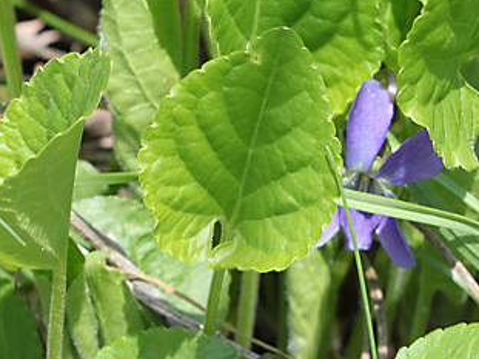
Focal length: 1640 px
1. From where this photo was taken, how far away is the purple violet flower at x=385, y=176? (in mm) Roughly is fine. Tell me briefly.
The purple violet flower at x=385, y=176 has a depth from the camera of 208 millimeters.
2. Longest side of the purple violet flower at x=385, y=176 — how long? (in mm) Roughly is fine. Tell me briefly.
Along its longest axis, the purple violet flower at x=385, y=176 measures 22 millimeters.
